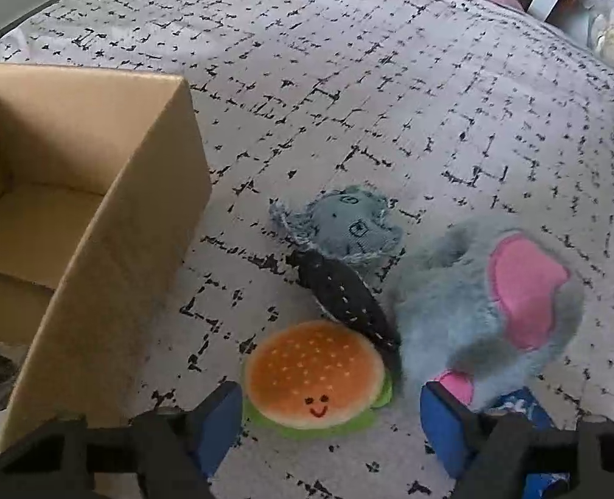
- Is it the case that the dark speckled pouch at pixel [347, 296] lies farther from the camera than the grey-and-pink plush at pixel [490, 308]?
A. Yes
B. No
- A
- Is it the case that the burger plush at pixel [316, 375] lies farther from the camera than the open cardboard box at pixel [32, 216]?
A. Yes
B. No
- B
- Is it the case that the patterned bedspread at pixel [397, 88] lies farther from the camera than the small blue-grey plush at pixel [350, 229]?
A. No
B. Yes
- B
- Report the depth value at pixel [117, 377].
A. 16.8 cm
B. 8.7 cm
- A
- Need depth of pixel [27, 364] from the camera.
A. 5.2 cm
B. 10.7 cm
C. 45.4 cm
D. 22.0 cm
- B
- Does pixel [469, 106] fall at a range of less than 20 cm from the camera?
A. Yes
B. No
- B
